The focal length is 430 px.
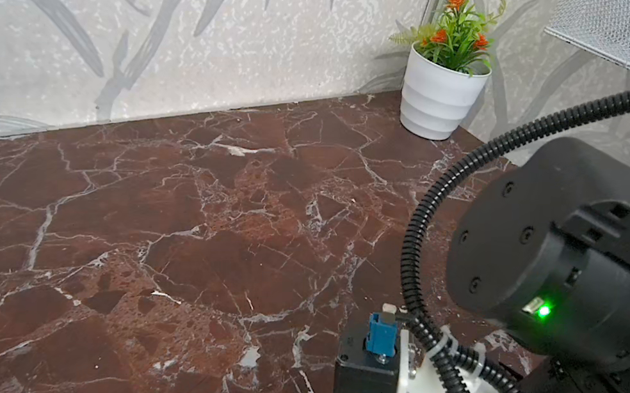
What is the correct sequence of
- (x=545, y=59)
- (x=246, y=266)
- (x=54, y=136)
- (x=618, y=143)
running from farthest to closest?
(x=545, y=59)
(x=618, y=143)
(x=54, y=136)
(x=246, y=266)

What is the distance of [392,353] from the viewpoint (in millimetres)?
199

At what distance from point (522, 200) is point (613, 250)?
3.4 cm

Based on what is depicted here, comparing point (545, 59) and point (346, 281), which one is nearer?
point (346, 281)

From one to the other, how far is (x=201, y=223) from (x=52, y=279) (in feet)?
0.470

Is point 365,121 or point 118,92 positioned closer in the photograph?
point 118,92

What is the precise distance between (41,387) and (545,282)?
323 millimetres

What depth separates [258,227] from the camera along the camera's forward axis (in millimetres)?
467

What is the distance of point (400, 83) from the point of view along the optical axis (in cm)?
88.8

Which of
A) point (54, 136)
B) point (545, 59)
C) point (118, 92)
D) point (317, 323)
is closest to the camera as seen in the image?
point (317, 323)

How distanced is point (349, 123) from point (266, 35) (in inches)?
7.19

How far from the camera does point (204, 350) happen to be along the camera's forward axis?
34.3cm

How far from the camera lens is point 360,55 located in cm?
82.2

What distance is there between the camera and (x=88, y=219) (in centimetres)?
42.3

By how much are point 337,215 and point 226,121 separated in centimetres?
22.8

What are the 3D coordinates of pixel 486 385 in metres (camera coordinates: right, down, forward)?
(0.083, 0.086, 0.207)

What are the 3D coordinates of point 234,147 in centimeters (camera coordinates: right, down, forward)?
(-10.8, -6.1, 57.8)

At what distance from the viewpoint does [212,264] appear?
0.415 meters

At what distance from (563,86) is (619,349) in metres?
0.672

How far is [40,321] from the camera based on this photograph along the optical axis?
0.331 metres

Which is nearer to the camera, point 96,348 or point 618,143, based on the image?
point 96,348

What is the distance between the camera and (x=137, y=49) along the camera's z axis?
0.578 metres

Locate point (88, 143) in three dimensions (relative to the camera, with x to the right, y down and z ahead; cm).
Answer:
(-27.2, -5.9, 51.6)
